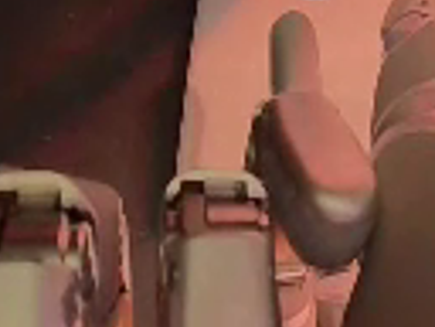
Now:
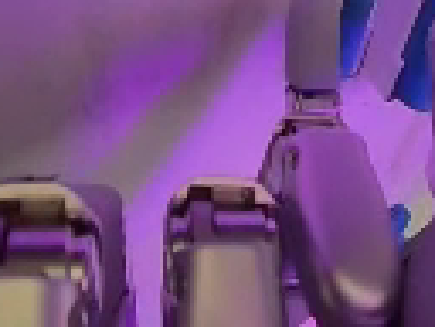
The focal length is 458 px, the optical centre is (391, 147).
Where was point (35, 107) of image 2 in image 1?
out of view
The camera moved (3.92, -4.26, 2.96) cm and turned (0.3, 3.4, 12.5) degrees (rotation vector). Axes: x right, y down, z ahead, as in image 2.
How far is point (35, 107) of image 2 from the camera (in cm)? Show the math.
In image 1: out of view, so can't triangulate
Depth ≈ 9.2 cm
